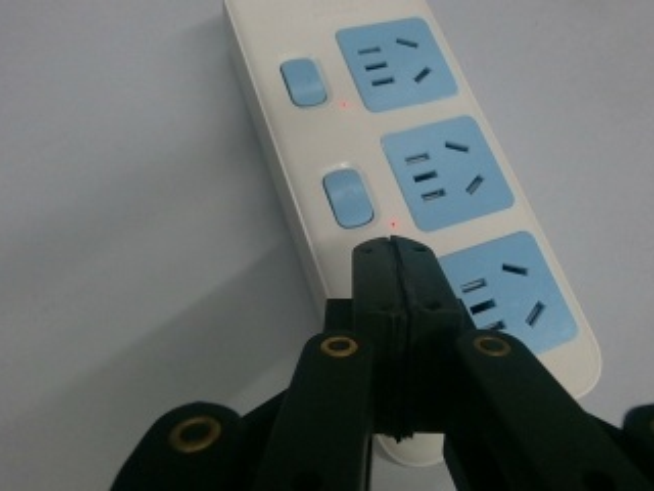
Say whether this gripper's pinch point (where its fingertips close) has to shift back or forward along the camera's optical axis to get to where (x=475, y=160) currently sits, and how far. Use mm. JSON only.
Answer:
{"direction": "forward", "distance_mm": 24}

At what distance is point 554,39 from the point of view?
19.9cm

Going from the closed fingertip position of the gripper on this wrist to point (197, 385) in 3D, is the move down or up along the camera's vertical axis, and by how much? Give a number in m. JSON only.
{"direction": "down", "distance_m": 0.035}

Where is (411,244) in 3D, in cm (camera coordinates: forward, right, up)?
(9.5, 1.8, 0.0)

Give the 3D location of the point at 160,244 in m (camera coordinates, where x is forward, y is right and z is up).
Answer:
(0.150, -0.055, 0.000)

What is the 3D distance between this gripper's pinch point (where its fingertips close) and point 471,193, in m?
0.043

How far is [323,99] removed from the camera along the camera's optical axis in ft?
0.457

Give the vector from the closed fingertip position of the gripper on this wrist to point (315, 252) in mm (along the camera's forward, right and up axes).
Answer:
(11, -18, 6)

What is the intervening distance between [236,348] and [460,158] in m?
0.093

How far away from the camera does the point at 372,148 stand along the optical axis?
0.444 ft

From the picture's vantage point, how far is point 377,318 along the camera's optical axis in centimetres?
7.7

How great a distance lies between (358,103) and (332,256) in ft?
0.169

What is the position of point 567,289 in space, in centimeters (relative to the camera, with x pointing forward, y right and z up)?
(12.8, 7.1, -1.3)

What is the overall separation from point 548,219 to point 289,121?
0.107m

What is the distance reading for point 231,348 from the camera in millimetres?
142

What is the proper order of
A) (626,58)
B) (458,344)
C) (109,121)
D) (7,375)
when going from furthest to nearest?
(626,58)
(109,121)
(7,375)
(458,344)

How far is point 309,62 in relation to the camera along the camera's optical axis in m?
0.143

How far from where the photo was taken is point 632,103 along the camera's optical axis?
0.192 meters

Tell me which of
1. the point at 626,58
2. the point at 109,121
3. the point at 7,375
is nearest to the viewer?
the point at 7,375

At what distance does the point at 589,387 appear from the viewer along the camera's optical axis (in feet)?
0.394

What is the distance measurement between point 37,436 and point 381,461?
10.0 cm

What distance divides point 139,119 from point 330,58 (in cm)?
7.3

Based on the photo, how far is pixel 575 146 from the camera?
0.182 meters

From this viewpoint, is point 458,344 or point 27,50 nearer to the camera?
point 458,344

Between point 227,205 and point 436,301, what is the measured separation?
9.7cm

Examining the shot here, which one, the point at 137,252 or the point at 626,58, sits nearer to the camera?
the point at 137,252

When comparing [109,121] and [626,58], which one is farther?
[626,58]
